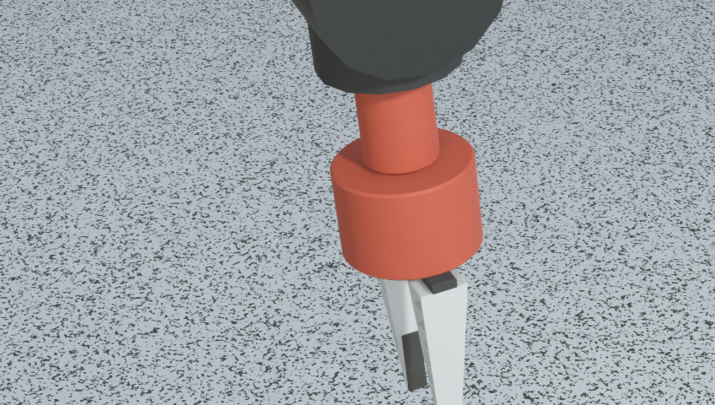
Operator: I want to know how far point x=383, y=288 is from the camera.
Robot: 109 centimeters
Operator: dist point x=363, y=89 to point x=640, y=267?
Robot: 193 centimeters
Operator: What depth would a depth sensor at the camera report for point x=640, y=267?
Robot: 282 centimeters
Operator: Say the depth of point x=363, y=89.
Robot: 95 centimeters
